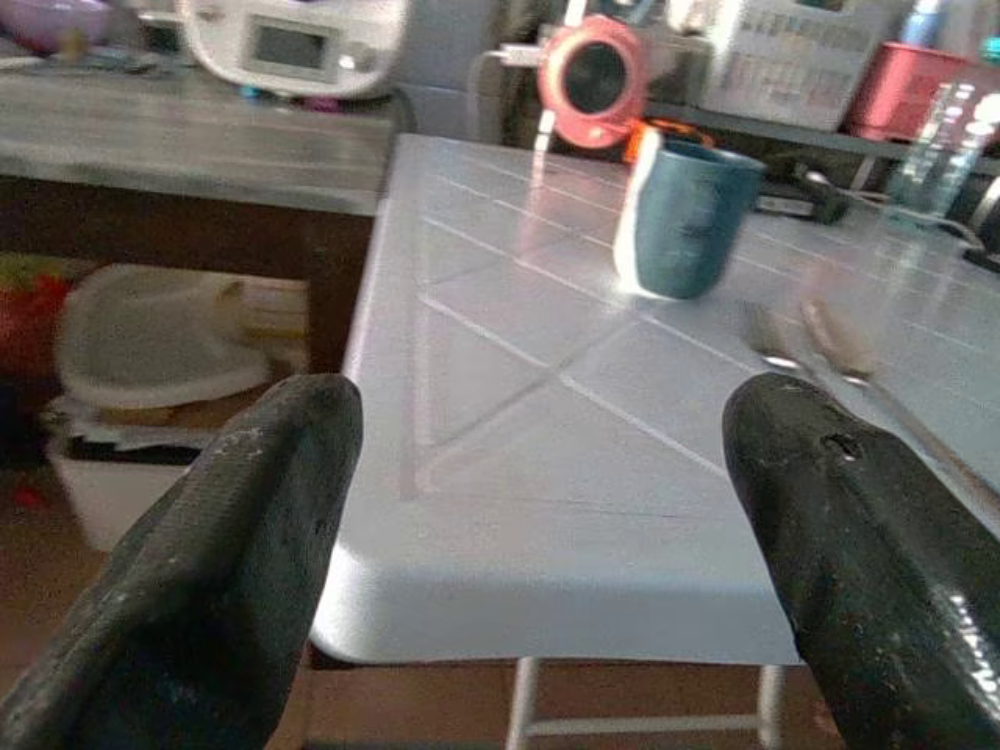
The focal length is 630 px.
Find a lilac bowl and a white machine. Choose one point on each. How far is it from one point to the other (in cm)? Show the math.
Lilac bowl: at (42, 30), depth ≈ 88.5 cm
White machine: at (297, 47), depth ≈ 84.5 cm
Offset across the image ≈ 37.4 cm
Depth offset = 88.5 − 84.5 = 4.0 cm
Total distance = √(offset across the image² + depth offset²) = √(37.4² + 4.0²) = 37.6 cm
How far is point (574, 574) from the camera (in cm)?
18.1
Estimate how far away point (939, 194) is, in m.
0.84
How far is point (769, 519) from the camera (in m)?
0.09
